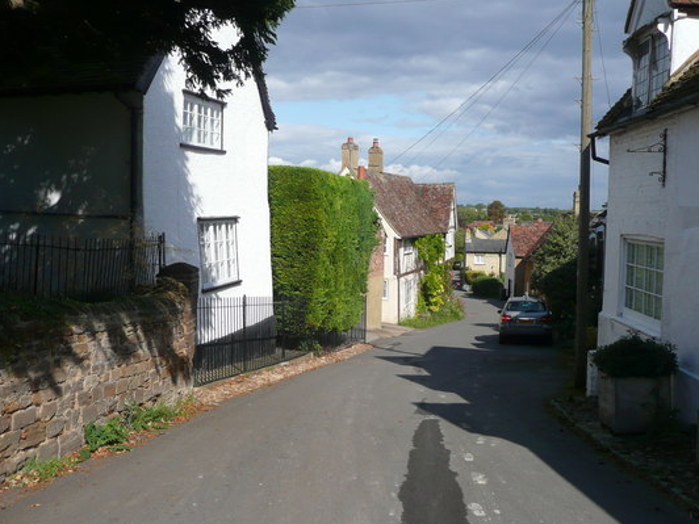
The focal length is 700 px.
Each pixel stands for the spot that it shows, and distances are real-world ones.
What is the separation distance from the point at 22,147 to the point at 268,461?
10245 mm

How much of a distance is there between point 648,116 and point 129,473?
8.52 meters

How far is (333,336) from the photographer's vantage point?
2241 cm

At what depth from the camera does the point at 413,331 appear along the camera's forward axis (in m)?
32.8

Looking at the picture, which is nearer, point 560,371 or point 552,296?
point 560,371

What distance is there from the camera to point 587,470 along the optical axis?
8.03 meters

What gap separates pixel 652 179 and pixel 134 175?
9.47 meters

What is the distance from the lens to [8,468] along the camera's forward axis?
737 cm

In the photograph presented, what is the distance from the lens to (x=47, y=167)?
14.9m

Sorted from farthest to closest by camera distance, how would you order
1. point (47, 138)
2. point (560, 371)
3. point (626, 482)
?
point (560, 371) → point (47, 138) → point (626, 482)

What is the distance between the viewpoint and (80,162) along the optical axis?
1450cm

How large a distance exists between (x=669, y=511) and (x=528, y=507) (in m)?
1.31

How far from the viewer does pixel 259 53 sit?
10300 mm

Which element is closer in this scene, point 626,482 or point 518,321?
point 626,482

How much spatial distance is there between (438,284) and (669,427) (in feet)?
107

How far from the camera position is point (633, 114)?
11.7 m

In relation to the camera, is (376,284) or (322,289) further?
(376,284)

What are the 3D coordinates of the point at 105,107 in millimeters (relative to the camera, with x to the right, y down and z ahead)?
(-4910, -3127, 14222)

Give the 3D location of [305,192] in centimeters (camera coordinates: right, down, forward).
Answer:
(-124, -198, 1983)

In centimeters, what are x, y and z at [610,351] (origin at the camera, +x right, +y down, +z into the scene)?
(354, 121, 936)

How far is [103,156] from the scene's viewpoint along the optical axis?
1427cm

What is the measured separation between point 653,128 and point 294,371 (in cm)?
1044

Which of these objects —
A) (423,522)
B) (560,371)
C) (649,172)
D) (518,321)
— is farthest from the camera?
(518,321)
